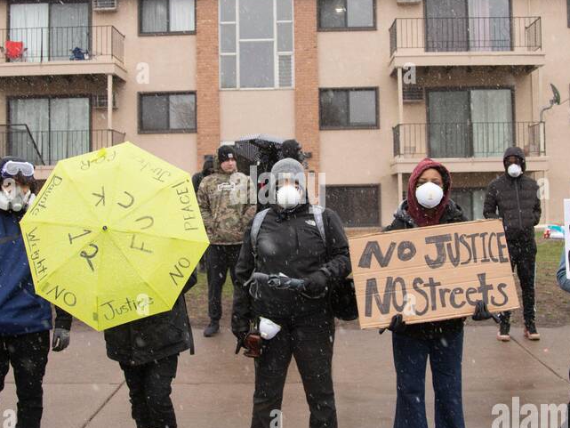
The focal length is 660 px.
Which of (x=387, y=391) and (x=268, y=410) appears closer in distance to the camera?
(x=268, y=410)

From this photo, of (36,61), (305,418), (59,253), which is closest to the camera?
(59,253)

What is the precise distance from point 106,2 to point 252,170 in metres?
15.5

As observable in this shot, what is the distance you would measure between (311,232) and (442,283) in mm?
832

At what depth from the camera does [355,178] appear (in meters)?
20.5

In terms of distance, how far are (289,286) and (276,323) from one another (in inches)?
10.6

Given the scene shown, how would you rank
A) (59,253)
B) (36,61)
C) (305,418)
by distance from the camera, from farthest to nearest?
(36,61) → (305,418) → (59,253)

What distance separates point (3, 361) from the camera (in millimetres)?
3954

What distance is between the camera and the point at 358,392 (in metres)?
5.68

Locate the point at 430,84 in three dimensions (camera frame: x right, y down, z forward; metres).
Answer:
(4.56, -4.05, 20.79)

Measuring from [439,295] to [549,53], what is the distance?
19.1 metres

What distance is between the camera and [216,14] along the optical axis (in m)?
20.8

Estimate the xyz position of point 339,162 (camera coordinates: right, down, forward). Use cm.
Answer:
(168, -159, 2057)

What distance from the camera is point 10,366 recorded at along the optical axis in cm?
451

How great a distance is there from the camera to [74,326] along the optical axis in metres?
8.48

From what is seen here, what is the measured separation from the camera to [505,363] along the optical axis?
643cm

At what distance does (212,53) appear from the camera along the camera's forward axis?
2071cm

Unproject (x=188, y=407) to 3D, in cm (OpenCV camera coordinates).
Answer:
(-79, 158, 533)

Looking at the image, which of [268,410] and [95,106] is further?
[95,106]

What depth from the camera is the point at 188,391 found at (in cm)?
572

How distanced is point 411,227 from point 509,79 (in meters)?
18.4

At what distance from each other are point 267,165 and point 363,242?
2.27 m

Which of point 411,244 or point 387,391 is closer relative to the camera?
point 411,244
